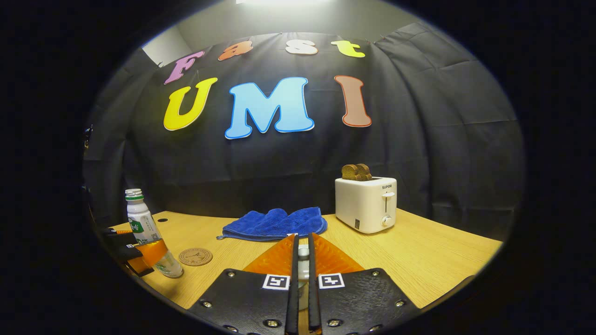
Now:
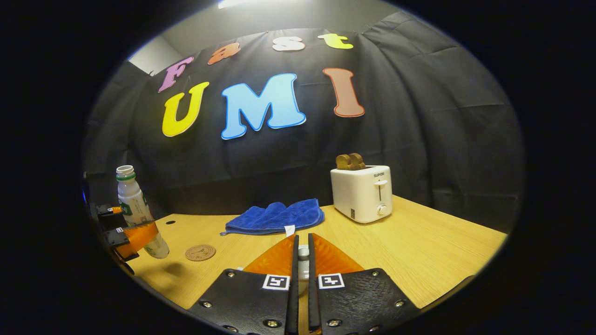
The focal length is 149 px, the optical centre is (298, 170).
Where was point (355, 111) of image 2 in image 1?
[362, 121]
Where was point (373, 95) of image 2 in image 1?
[381, 106]
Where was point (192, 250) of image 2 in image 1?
[186, 253]
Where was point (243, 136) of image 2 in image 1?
[248, 137]
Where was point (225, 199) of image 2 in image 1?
[222, 201]
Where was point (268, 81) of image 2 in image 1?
[278, 83]
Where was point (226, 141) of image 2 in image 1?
[230, 140]
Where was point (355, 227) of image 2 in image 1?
[358, 237]
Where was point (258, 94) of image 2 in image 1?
[267, 95]
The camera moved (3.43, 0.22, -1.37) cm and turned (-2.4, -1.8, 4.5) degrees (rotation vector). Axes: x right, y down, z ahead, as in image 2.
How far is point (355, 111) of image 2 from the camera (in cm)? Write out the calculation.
Same point in image 1: (362, 121)
Lens distortion: too large to triangulate
Depth by eye ≈ 63.8 cm
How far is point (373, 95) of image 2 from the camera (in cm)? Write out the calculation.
Same point in image 1: (381, 106)
Lens distortion: too large to triangulate
Depth by eye ≈ 64.0 cm
